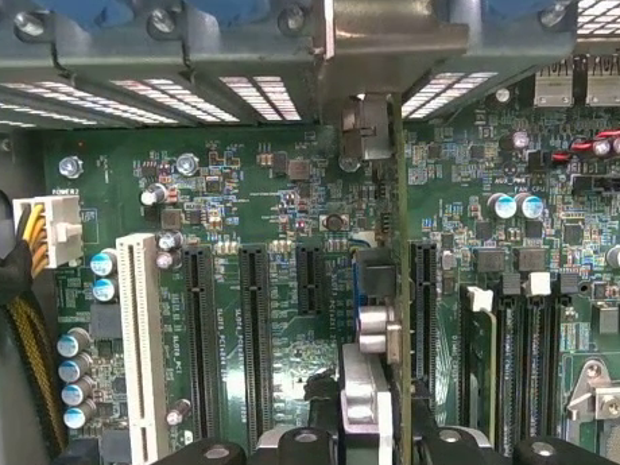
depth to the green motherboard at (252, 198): 19.5 centimetres
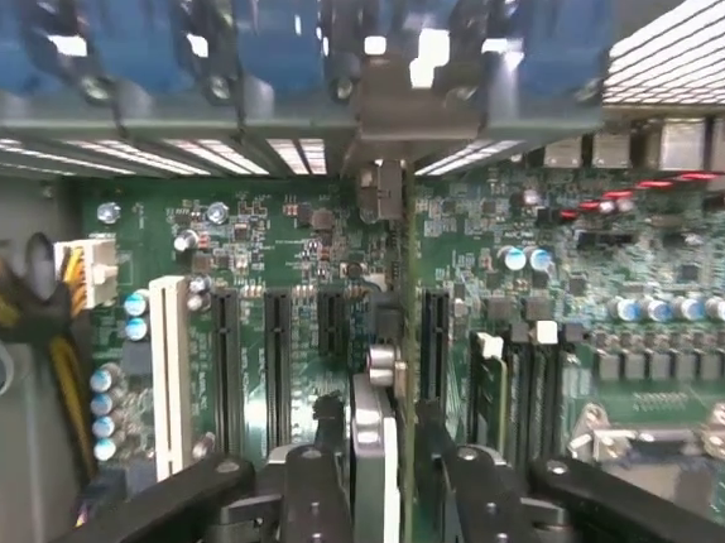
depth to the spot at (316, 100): 8.2 centimetres
